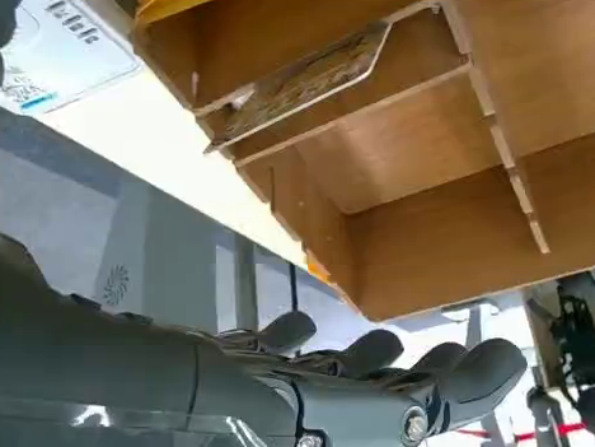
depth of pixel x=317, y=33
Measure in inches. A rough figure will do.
7 inches
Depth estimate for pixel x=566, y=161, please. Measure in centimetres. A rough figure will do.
25 centimetres
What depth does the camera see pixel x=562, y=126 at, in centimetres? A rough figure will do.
24 centimetres
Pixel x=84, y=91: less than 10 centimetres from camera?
No
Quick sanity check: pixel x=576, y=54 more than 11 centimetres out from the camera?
Yes
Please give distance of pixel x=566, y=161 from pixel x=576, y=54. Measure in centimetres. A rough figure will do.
5 centimetres
